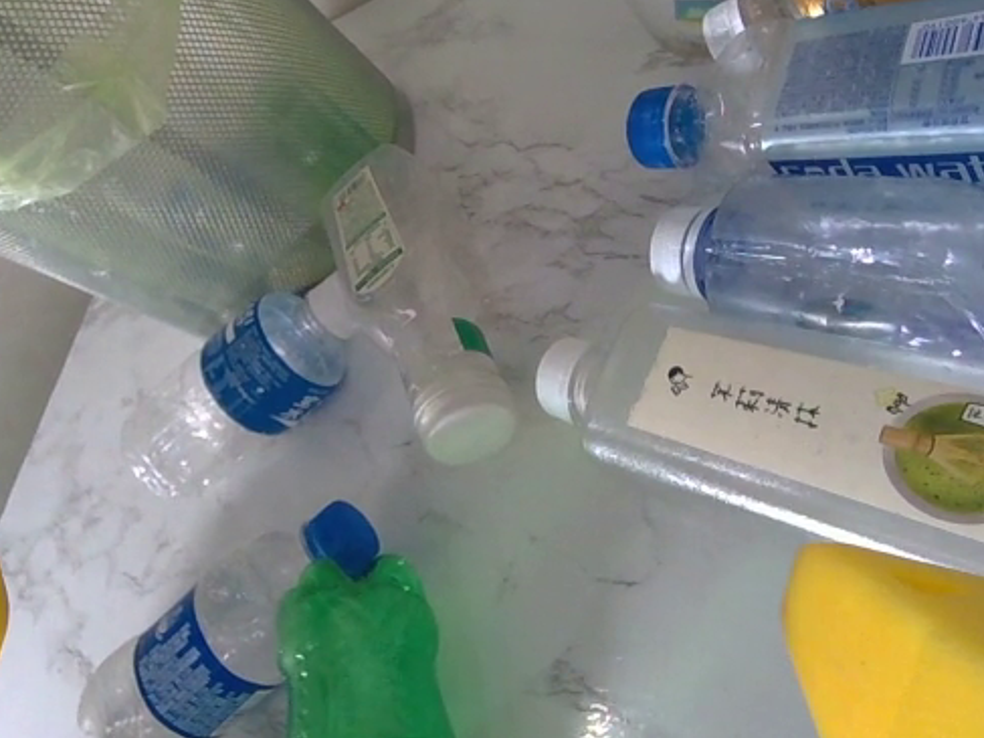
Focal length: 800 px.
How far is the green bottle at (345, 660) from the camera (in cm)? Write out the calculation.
True size ≈ 5.6 cm
Endpoints: (282, 667), (437, 652)
Size in the image = √((437 - 282)² + (667 - 652)²) = 156 px
Distance = focal length · true size / size in the image = 800 · 5.6 / 156 = 28.7 cm
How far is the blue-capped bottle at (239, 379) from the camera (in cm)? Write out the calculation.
True size ≈ 6.1 cm
Endpoints: (209, 339), (279, 433)
Size in the image = √((279 - 209)² + (433 - 339)²) = 117 px
Distance = focal length · true size / size in the image = 800 · 6.1 / 117 = 41.7 cm
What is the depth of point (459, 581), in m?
0.319
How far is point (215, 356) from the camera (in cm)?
40.7
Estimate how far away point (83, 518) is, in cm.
55.6
